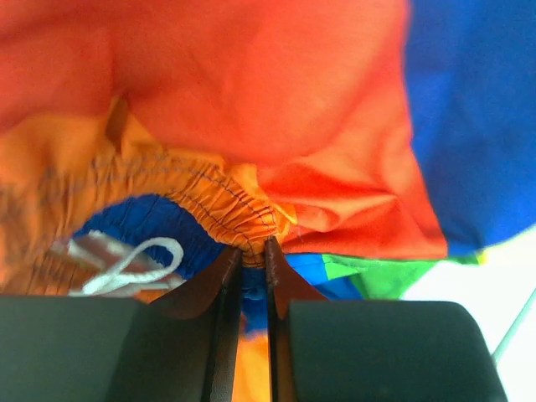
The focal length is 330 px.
Suppose something hits the gathered orange waistband at (x=239, y=213) on the side opposite the white drawstring at (x=126, y=264). Does the gathered orange waistband at (x=239, y=213) move right or left in the image?
Left.
Which way, right or left, would the white drawstring at (x=126, y=264) travel in the picture if someone kicked it straight at the gathered orange waistband at (x=239, y=213)?
Right.
